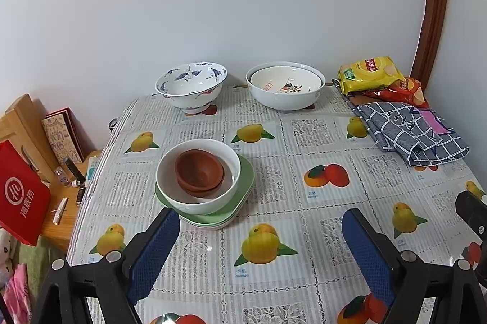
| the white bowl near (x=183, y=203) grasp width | 4.7 inches |
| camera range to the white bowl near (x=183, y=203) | 10.2 inches |
